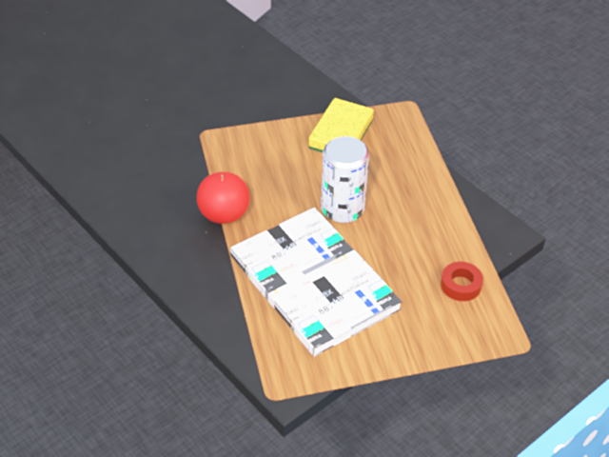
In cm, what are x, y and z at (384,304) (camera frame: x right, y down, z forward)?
(11.1, 10.5, 145.7)

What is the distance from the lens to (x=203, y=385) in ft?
7.956

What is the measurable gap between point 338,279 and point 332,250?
0.178ft

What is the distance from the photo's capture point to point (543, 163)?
9.676 feet

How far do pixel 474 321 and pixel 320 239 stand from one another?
0.829 ft

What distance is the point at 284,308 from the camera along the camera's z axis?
1.449 metres

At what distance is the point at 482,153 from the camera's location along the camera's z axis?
297.2cm

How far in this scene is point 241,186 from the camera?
60.81 inches

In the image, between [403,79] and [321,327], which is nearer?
[321,327]

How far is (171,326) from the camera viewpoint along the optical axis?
2.539 m

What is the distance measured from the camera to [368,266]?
150.4 centimetres

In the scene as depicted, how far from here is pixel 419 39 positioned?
10.912ft

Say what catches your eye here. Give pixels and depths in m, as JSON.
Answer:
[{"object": "can", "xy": [344, 179], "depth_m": 1.512}]

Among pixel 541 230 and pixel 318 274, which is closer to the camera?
pixel 318 274

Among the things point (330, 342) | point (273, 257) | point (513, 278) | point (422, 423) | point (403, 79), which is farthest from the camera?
point (403, 79)

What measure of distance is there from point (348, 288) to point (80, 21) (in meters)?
0.792

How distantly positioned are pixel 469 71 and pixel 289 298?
1924 millimetres

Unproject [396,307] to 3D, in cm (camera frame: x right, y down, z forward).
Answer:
(12.8, 10.9, 146.5)
